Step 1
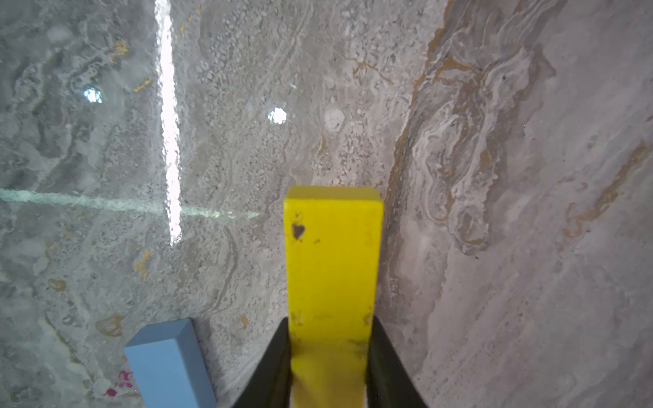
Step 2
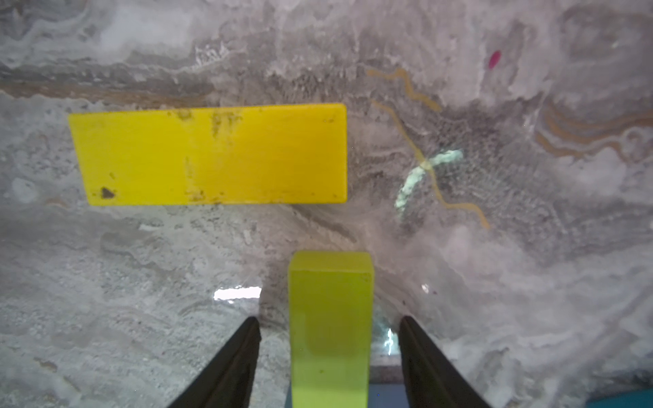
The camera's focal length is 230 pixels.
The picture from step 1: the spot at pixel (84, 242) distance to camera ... 121 mm
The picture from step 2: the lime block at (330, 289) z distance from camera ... 79 mm
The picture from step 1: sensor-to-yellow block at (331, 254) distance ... 68 mm
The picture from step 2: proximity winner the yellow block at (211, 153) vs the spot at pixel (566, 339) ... the yellow block at (211, 153)
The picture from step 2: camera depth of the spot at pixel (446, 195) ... 86 mm
